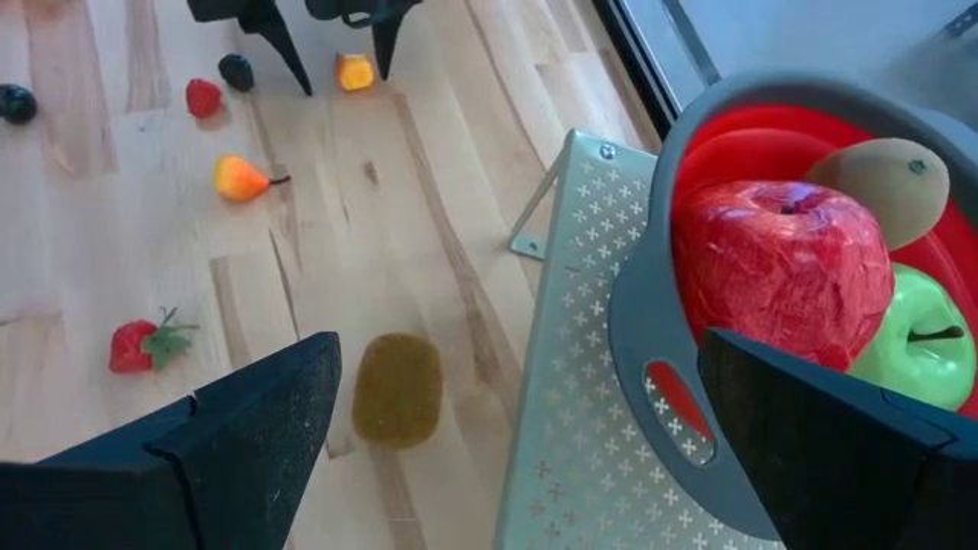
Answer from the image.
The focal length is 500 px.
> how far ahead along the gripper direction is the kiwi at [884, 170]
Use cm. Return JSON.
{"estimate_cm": 10.9}
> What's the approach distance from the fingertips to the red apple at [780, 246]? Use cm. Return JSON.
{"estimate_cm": 5.3}
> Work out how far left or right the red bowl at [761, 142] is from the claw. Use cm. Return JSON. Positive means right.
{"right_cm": 12.3}
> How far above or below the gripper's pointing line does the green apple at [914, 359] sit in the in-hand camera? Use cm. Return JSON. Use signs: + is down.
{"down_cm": 4.6}
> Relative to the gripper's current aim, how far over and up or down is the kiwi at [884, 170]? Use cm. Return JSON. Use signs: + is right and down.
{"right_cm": 15.2, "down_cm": -2.3}
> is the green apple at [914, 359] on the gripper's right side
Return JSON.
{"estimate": true}
